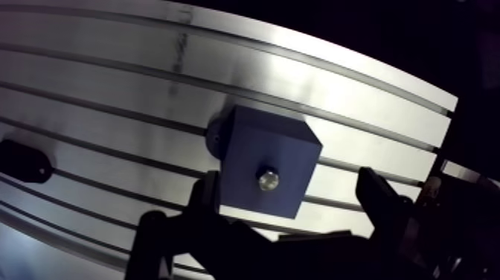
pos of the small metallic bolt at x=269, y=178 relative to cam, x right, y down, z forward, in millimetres (24, 28, 227)
